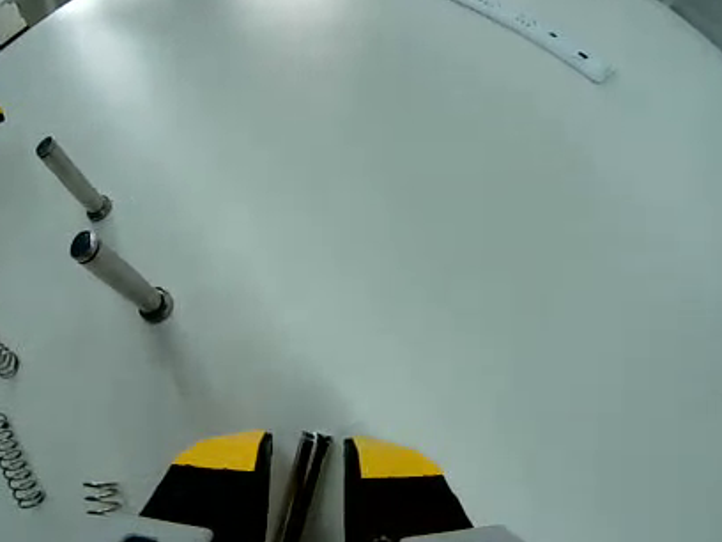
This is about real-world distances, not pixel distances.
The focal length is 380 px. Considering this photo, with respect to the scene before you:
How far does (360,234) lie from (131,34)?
33.2 centimetres

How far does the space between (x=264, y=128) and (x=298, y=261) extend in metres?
0.090

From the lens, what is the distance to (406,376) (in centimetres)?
14.4

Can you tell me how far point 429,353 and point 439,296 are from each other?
0.025 metres

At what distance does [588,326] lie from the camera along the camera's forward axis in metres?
0.153

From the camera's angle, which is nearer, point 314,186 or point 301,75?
point 314,186

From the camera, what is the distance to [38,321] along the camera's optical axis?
14.5 cm

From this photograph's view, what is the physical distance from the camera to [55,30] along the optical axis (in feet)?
1.033

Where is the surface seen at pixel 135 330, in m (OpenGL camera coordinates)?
(-0.101, -0.028, -0.147)

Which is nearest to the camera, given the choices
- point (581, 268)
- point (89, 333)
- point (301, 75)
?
point (89, 333)

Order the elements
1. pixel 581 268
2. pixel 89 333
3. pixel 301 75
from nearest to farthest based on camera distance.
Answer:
1. pixel 89 333
2. pixel 581 268
3. pixel 301 75

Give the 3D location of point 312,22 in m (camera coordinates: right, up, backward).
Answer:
(-0.032, 0.204, -0.257)

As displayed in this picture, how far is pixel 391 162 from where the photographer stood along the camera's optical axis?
18.9 centimetres

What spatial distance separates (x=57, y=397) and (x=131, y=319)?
0.193 feet

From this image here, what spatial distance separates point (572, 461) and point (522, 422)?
0.108ft

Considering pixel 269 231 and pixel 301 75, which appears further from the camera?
pixel 301 75

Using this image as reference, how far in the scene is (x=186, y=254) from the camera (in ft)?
0.539

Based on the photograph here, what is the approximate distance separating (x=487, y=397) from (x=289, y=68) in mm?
230

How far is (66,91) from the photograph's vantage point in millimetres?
234

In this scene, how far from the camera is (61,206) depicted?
0.177m

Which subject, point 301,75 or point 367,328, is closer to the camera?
point 367,328

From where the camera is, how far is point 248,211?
17.5 cm

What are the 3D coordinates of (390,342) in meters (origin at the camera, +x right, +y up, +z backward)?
(0.012, -0.029, -0.150)
